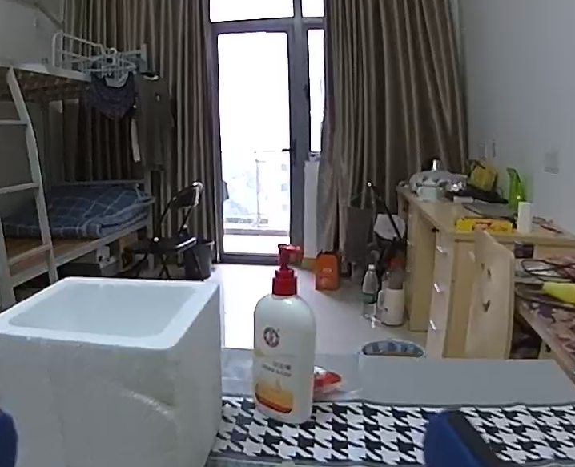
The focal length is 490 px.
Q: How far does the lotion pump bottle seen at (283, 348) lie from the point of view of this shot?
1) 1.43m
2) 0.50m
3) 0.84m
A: 2) 0.50m
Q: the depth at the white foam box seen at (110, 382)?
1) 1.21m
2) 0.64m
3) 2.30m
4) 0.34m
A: 4) 0.34m
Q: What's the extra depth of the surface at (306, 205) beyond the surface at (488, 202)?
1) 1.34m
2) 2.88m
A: 1) 1.34m
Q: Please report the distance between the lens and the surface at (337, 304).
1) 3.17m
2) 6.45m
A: 1) 3.17m
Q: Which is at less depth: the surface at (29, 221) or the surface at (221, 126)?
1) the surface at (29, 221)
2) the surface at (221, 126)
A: 1) the surface at (29, 221)
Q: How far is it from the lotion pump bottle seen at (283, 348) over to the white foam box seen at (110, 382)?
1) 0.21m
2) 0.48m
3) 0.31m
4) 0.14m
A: 1) 0.21m
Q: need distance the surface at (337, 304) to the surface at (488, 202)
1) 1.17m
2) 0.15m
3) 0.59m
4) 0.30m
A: 1) 1.17m
